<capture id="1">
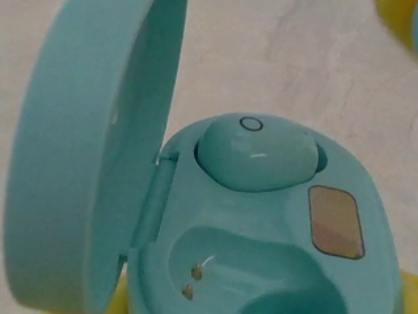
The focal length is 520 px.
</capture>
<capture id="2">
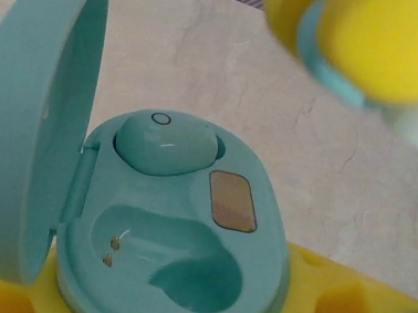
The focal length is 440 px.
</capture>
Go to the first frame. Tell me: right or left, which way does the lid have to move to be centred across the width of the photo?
right
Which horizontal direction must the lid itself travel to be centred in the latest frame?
right
